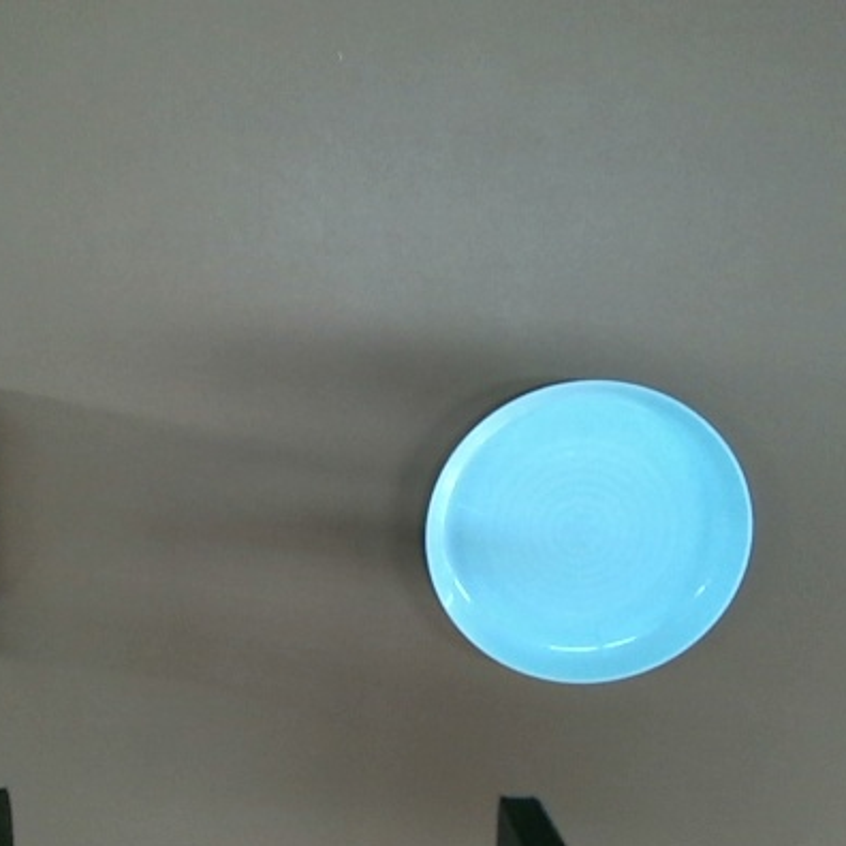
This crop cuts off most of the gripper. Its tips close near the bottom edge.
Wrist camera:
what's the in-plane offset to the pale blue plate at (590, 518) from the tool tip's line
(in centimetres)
Relative to where the gripper currently aims, the pale blue plate at (590, 518) lies 17.8 cm right and 2.0 cm up.
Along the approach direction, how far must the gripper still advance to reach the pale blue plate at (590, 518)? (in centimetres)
The approach depth from the fingertips to the pale blue plate at (590, 518) is about 33.5 cm.
